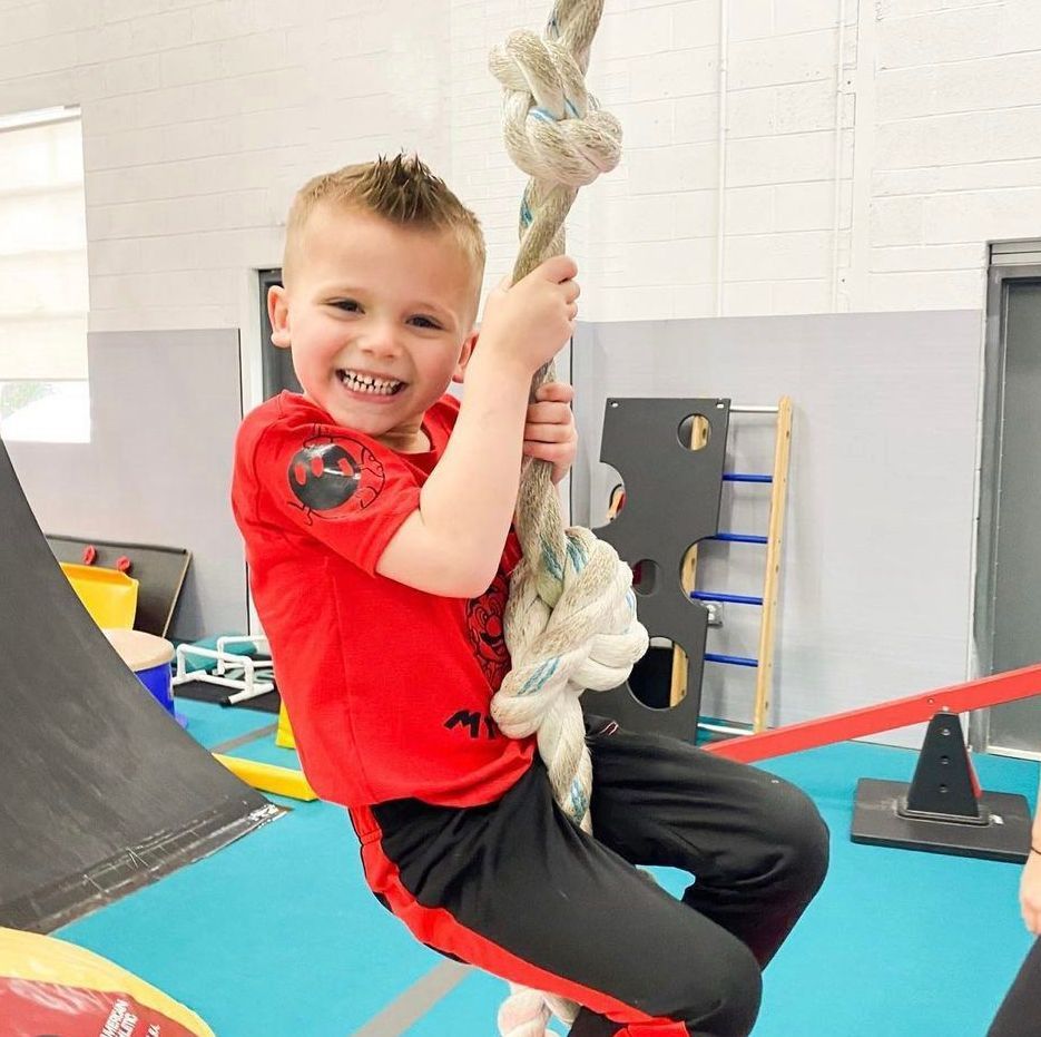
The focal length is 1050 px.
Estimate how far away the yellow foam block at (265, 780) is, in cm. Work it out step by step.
Edge pixels: (213, 754), (317, 800)
True size ≈ 38.0 cm
Apparent size = √((317 - 213)² + (800 - 754)²) = 114 px
Depth = focal length × true size / apparent size = 1050 × 38.0 / 114 = 350.0 cm
